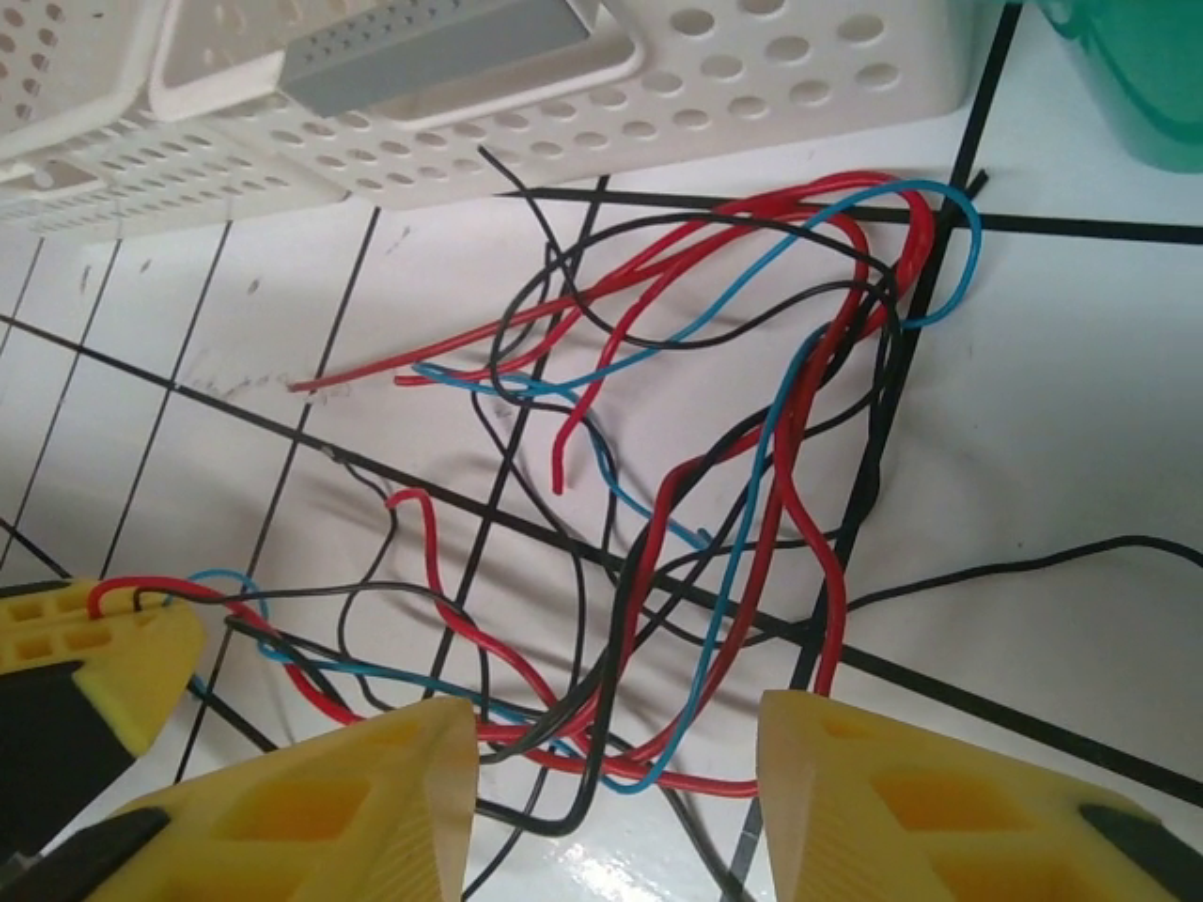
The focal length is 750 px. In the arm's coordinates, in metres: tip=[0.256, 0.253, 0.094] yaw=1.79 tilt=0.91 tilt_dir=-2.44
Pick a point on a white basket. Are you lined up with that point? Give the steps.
White basket: pixel (717, 76)
Going straight down, the gripper lands at: (812, 712)
Error right in the image: about 0.006 m, after correcting for the viewing angle (in raw pixels, the point is left of the landing spot)
Error up in the image: about 0.134 m
Image right, in the arm's axes = (cos(yaw), sin(yaw)) = (cos(1.79), sin(1.79)) = (-0.217, 0.976)
Image up, in the arm's axes = (-sin(yaw), cos(yaw)) = (-0.976, -0.217)
Move = error right * image right + error up * image up = 0.006 * (-0.217, 0.976) + 0.134 * (-0.976, -0.217) = (-0.132, -0.023) m
New position = tip + move = (0.256, 0.253) + (-0.132, -0.023) = (0.124, 0.230) m
Length of the move = sqrt((-0.132)^2 + (-0.023)^2) = 0.134 m
Lined up (within 0.02 m)? 0.134 >= 0.02, so no
